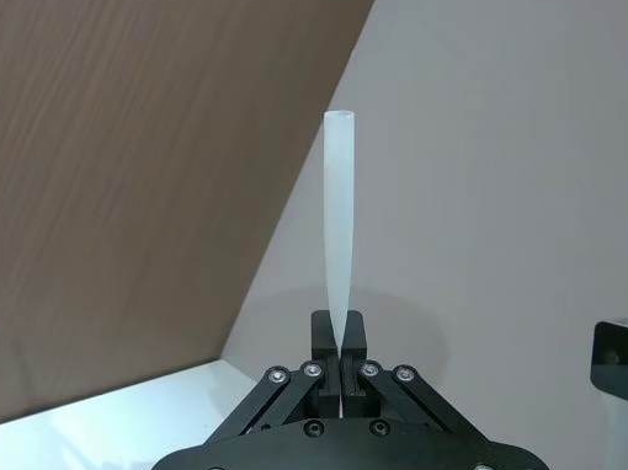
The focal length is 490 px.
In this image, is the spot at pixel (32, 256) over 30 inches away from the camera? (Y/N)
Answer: N.
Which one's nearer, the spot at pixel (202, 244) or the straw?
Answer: The straw is closer.
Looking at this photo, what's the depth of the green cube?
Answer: This image doesn't seem to have a green cube in it.
